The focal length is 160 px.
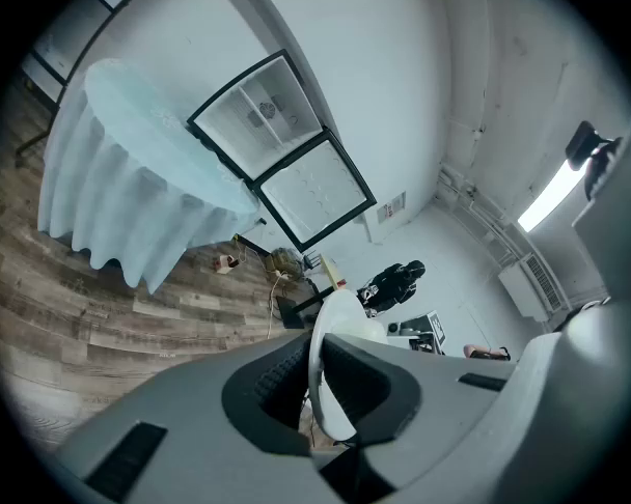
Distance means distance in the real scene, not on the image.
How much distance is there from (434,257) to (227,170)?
2.985m

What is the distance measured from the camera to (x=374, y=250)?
280.7 centimetres

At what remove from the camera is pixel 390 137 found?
4.110 ft

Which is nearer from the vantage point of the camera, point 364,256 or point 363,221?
point 363,221

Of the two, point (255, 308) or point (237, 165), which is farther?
point (255, 308)

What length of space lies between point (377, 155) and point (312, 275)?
2.005 m

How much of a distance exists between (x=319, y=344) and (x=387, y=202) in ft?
7.703

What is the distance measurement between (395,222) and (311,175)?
7.868ft

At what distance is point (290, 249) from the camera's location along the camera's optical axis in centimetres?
221.8

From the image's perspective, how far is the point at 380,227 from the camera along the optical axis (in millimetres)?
2499

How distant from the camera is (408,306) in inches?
85.58

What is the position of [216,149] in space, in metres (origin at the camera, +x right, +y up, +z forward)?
(-0.420, 0.430, 0.531)

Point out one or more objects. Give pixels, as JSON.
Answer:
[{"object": "tall glass-door fridge", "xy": [283, 154]}]

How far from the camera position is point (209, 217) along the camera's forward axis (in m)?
0.413

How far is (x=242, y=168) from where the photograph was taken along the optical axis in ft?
2.123

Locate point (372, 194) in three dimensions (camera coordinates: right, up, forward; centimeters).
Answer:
(26.8, 27.6, 69.5)

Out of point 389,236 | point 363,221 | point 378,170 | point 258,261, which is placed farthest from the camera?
point 389,236

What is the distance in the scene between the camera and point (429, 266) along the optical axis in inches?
89.53
